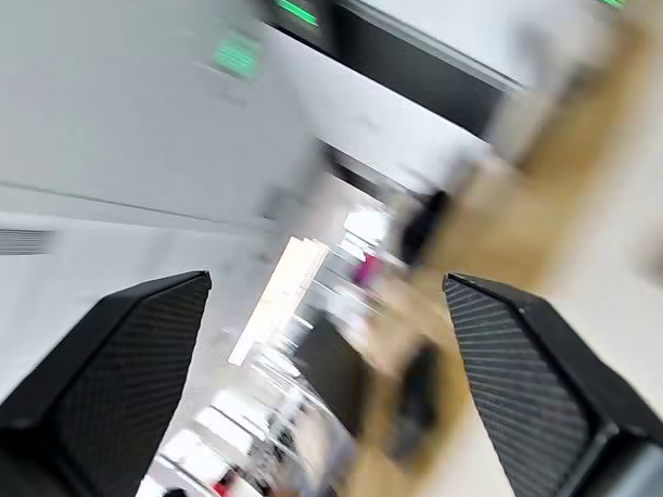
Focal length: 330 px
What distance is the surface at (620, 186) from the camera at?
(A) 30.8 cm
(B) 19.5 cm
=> A
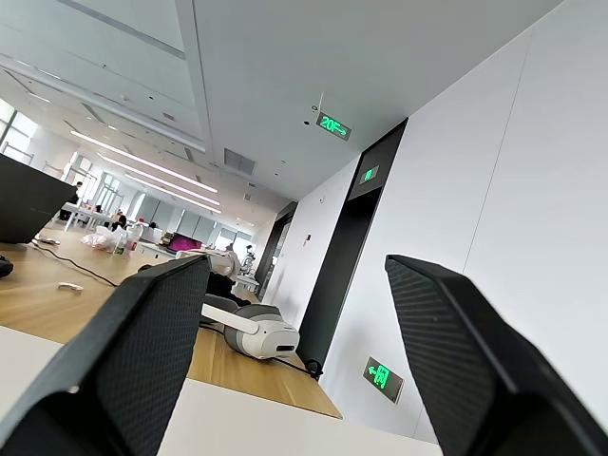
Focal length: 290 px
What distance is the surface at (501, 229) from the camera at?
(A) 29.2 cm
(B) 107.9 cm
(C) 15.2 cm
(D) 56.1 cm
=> B
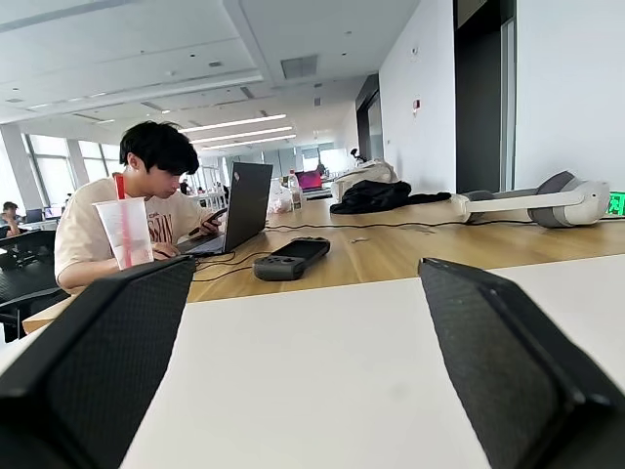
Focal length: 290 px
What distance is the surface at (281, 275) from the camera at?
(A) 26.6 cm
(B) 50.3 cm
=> B
